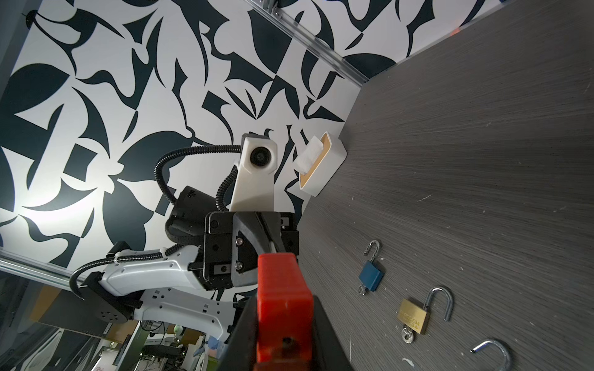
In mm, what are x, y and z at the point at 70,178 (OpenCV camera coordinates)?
(-654, -28, 639)

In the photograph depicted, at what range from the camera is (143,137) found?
2.195 ft

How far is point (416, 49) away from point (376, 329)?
645 millimetres

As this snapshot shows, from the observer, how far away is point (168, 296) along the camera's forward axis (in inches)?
17.07

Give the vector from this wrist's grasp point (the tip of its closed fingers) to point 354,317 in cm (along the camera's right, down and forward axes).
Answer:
(12.4, 16.0, 26.8)

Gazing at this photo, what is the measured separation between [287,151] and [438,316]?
62.2cm

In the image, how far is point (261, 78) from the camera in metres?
0.728

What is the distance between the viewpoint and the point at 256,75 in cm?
72.3

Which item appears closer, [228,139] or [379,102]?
[379,102]

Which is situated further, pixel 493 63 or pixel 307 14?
pixel 307 14

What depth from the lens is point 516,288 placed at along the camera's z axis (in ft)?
0.670

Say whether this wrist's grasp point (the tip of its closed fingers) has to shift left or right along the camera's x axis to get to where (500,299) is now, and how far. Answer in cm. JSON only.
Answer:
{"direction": "right", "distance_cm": 22.1}

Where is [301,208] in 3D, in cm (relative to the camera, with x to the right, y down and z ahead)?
(6.8, 7.6, 82.5)

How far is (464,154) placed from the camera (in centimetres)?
30.6

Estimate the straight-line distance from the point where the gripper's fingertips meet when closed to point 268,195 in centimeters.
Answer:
13.8

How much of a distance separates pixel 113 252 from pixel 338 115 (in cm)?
77.2

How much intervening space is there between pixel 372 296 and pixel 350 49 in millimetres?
700

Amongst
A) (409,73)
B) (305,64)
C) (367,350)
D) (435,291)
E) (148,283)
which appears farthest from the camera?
(305,64)

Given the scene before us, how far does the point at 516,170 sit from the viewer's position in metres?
0.243

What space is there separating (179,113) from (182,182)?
0.215 meters

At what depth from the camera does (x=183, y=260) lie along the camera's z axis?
33.5 cm

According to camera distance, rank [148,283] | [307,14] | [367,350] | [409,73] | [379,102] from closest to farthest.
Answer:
1. [367,350]
2. [148,283]
3. [409,73]
4. [379,102]
5. [307,14]

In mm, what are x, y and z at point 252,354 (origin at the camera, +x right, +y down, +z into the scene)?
(-9, 46, 61)

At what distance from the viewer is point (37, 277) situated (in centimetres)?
63.7

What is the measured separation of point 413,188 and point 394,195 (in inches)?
1.48

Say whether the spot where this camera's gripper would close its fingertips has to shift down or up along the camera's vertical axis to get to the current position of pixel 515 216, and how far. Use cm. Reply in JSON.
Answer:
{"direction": "up", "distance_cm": 2.1}

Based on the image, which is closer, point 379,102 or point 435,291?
point 435,291
